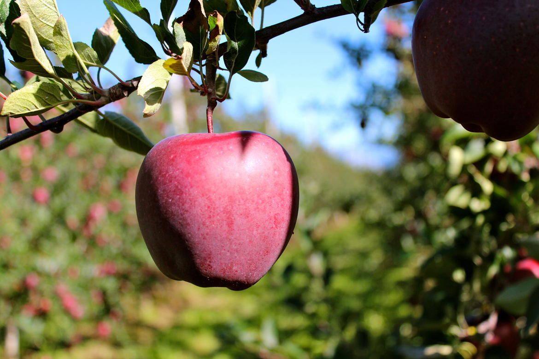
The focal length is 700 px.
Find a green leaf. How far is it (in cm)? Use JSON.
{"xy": [29, 48], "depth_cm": 31.9}
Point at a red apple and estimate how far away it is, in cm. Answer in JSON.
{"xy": [218, 207], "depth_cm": 34.4}
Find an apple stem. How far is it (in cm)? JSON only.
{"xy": [211, 89], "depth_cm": 34.2}
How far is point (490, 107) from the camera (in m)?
0.334
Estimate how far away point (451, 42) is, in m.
0.333
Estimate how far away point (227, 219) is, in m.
0.346
